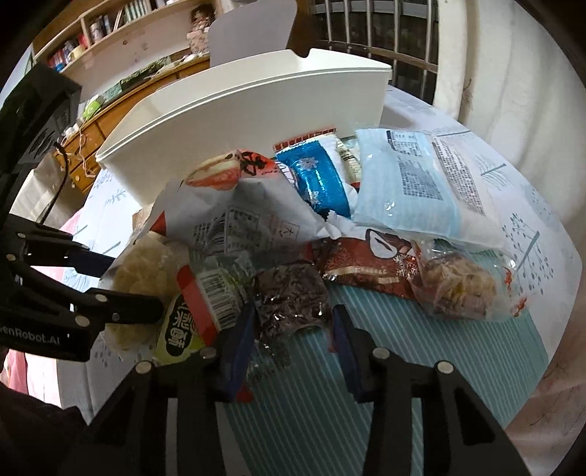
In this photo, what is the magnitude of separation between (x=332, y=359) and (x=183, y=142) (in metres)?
0.202

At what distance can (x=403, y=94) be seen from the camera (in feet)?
1.080

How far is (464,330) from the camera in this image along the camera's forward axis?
0.363ft

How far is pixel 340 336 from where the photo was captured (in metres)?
0.095

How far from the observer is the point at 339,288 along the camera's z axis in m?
0.141

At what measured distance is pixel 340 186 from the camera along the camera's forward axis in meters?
0.153

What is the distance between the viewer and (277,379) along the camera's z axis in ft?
0.377

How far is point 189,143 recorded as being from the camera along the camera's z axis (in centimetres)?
16.6

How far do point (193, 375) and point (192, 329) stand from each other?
64mm

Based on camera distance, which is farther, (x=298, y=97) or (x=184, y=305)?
(x=298, y=97)

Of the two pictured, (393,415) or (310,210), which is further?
(310,210)

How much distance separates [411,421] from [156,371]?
0.086 m

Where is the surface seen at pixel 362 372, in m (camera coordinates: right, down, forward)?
(0.023, 0.042, 0.067)

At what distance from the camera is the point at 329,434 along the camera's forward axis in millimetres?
93

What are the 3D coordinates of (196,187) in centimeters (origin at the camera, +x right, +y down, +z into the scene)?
(-4.8, -3.2, 10.1)

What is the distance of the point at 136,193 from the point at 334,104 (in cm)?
21.8

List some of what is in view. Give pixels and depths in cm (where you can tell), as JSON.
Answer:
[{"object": "brown packet", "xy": [366, 264], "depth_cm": 13.2}, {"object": "blue packet", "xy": [319, 176], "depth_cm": 15.7}, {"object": "pale blue bag", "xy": [421, 183], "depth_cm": 13.9}, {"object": "clear crispy packet", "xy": [461, 286]}]

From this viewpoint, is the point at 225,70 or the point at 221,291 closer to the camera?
the point at 221,291
